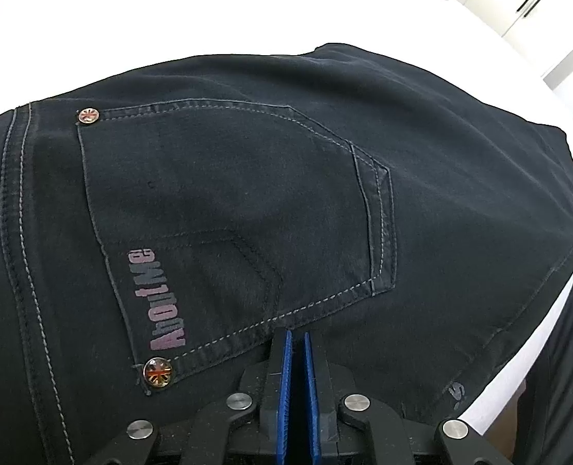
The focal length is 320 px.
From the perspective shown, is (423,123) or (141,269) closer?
(141,269)

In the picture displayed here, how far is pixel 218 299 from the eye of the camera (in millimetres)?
125

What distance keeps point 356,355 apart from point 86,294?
11.7cm

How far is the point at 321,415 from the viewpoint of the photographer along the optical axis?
0.07 m

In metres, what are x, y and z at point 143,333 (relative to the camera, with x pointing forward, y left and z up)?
(0.110, 0.055, -0.038)

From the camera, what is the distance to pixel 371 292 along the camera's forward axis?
0.15m

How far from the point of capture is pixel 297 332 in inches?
5.08

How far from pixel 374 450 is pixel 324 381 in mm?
34

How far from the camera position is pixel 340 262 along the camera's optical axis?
0.15 meters

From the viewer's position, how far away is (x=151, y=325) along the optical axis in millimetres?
112

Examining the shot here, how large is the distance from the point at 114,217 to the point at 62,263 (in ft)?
0.10

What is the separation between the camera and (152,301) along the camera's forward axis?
0.378 feet

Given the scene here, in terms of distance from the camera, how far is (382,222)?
0.526 ft

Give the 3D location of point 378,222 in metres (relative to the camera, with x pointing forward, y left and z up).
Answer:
(0.160, -0.047, 0.005)

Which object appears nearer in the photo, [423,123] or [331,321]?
[331,321]

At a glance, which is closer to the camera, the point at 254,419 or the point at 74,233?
the point at 254,419

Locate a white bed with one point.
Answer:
(181, 4)

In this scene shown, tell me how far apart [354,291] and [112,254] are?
0.11m
